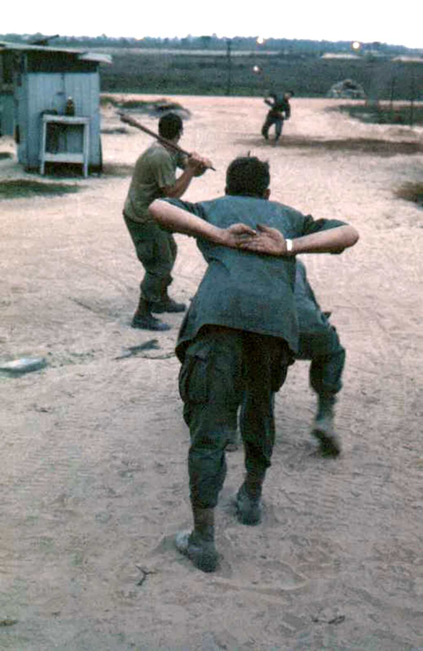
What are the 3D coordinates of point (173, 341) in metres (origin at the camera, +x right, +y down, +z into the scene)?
(-0.31, 0.13, 7.41)

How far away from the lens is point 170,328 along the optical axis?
7711 mm

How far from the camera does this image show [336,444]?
5.26 meters

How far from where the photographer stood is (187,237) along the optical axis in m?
11.8

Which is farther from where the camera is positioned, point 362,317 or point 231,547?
point 362,317

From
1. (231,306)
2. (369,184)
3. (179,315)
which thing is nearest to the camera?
(231,306)

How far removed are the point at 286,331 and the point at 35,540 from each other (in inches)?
61.7

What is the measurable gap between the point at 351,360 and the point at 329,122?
25341 millimetres

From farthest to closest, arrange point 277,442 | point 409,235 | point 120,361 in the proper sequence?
point 409,235 → point 120,361 → point 277,442

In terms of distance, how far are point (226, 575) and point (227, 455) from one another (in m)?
1.36

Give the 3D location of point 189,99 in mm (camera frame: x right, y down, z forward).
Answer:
(-1008, -10370, 42156)

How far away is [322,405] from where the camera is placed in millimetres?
5176

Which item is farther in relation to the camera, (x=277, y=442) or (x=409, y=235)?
(x=409, y=235)

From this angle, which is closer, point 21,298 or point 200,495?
point 200,495

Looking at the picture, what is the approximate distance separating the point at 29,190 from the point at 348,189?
5430mm

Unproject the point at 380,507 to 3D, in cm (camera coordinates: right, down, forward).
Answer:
(86, 92, 468)

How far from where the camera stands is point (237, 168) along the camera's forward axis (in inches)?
151

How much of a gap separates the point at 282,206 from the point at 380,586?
1.68 metres

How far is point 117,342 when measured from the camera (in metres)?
7.34

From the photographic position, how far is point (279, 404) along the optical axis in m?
6.13

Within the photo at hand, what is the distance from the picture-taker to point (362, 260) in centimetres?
1060

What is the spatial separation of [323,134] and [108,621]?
24.7m

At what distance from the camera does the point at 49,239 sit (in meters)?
11.3
